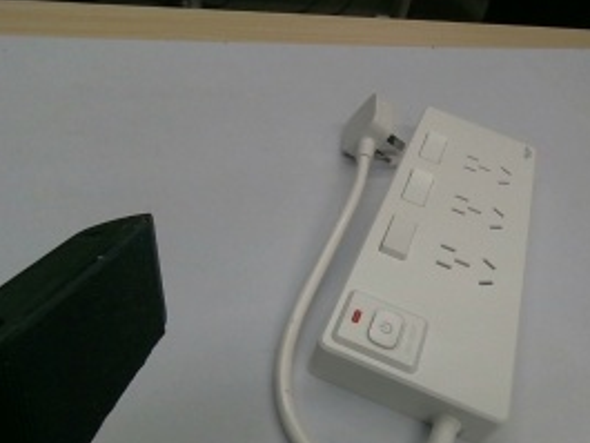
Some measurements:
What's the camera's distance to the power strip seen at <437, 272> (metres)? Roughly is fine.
About 0.24 m.
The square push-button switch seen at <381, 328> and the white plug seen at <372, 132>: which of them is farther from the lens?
The white plug is further.
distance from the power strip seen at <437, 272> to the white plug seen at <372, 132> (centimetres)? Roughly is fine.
That's roughly 11 cm.
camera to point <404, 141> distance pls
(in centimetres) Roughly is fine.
35 cm, roughly.
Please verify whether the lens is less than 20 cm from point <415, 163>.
no
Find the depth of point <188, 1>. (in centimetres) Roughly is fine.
It's about 179 cm away.
